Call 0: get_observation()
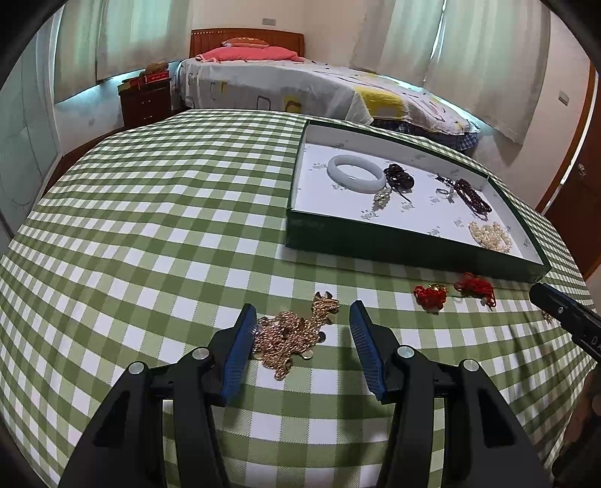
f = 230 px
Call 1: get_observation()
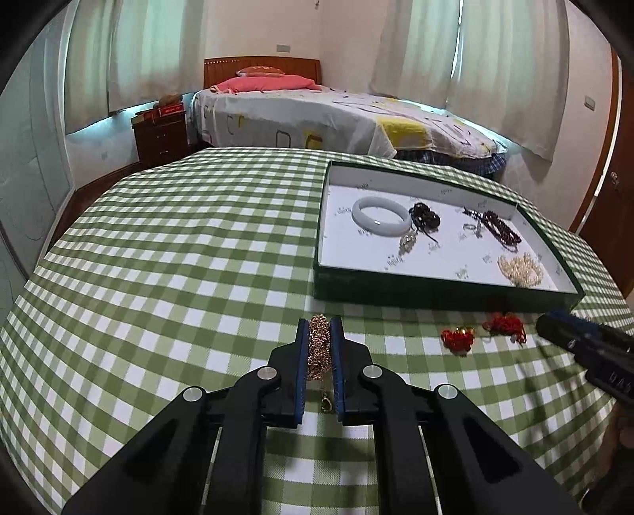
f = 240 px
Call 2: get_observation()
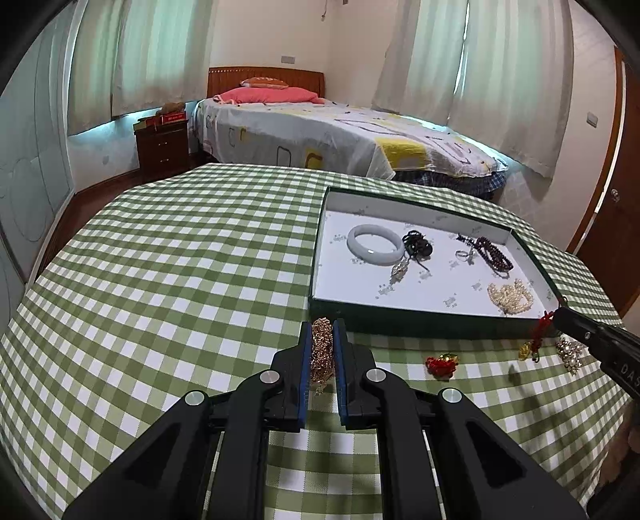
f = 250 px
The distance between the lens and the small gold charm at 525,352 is 6.8 inches.
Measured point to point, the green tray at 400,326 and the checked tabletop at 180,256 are 9.1 inches apart.
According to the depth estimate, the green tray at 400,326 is 7.2 inches from the camera.
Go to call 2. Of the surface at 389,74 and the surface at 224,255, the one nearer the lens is the surface at 224,255.
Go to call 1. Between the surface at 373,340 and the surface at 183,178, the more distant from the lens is the surface at 183,178.
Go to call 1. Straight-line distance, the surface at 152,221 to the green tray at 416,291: 11.4 inches.
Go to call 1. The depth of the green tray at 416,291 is 6.5 inches.
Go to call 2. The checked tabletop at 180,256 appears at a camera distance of 9.3 inches.
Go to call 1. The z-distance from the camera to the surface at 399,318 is 6.8 inches.
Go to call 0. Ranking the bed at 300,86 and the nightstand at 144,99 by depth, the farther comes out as the nightstand.
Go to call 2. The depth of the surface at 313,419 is 5.3 inches.
